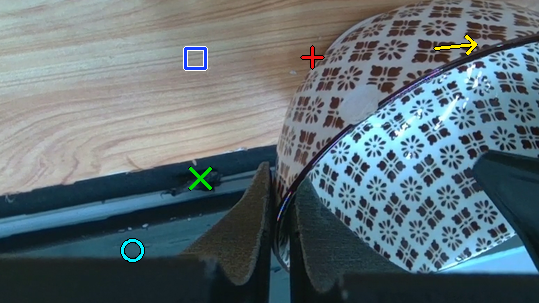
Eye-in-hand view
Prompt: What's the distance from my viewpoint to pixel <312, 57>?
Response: 165 mm.

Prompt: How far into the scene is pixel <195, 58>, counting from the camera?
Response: 155 mm.

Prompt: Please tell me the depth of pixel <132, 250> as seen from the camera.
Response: 230 mm.

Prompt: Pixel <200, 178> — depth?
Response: 221 mm.

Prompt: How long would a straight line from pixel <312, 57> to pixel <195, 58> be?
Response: 43 mm.

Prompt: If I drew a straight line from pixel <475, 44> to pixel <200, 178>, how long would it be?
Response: 150 mm.

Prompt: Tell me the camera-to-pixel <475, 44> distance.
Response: 100 mm.

